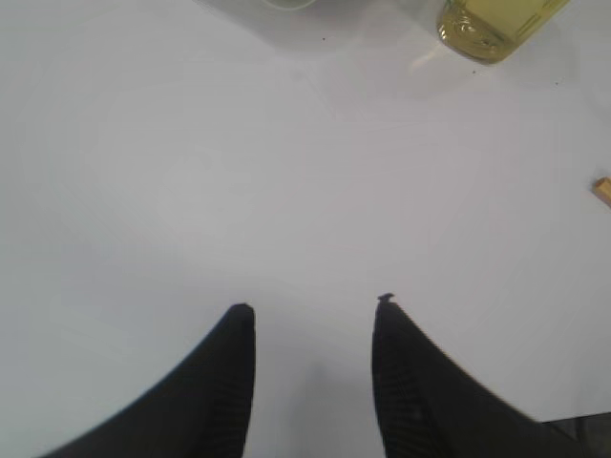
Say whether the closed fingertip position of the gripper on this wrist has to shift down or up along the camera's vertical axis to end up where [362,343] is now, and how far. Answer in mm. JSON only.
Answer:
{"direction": "down", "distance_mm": 57}

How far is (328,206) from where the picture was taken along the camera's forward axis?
0.33 meters

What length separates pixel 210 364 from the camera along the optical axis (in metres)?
0.09

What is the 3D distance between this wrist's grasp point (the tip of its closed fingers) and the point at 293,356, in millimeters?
205

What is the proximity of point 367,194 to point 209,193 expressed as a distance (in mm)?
110

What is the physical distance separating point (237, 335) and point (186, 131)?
25.2 cm

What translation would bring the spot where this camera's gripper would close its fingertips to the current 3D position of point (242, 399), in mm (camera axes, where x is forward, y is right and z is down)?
(-18, -16, 8)

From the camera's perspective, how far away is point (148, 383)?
0.998 feet

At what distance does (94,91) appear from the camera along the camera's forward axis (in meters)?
0.32

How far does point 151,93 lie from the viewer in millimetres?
327

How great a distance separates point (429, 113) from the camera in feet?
1.14

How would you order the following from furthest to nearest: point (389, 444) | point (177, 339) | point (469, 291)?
point (469, 291)
point (177, 339)
point (389, 444)

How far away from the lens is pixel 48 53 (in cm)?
32.3

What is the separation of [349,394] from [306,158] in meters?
0.16

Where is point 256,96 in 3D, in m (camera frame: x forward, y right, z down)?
(0.335, -0.035, -0.083)

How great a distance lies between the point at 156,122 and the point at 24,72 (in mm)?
93

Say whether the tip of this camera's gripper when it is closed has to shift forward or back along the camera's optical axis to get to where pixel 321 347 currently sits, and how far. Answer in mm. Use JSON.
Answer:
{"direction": "forward", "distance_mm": 197}

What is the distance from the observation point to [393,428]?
0.10 m

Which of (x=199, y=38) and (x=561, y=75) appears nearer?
(x=199, y=38)

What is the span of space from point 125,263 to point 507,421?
11.17 inches

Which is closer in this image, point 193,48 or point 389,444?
point 389,444

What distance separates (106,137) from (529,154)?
30.2 cm

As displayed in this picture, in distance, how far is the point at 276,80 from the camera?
0.34 meters

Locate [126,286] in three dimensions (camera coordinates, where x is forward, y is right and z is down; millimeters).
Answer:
(310, -118, 48)

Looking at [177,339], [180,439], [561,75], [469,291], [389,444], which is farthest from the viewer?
[561,75]

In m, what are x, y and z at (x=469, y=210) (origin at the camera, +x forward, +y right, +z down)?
(0.340, 0.118, -0.002)
